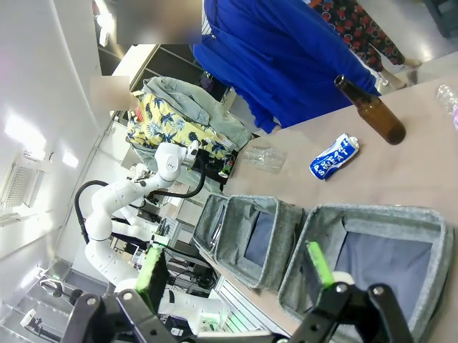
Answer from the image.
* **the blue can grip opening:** 5.1 cm
